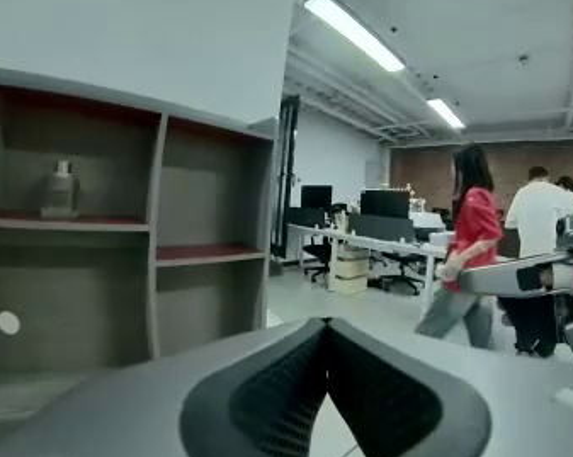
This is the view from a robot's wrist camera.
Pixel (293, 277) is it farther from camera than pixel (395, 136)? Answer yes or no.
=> no
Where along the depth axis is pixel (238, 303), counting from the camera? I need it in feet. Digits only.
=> 2.3
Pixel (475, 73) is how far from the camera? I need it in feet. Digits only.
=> 7.2
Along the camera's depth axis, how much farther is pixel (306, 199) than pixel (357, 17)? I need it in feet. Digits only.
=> 7.0
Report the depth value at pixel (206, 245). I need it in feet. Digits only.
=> 2.0
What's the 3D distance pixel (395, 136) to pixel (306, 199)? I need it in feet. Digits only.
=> 8.1
